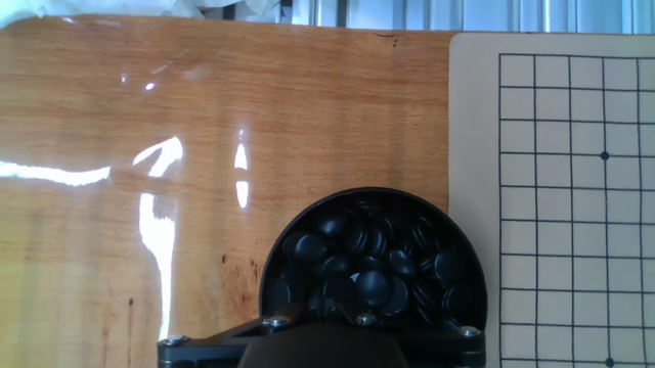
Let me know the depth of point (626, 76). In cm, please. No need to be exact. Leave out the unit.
32
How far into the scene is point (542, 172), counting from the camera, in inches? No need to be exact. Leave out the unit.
12
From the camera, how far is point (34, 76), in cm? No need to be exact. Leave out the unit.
32
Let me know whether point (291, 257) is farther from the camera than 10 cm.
Yes.
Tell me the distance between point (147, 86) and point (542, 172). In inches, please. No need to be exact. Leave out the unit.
11
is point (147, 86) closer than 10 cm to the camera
No.
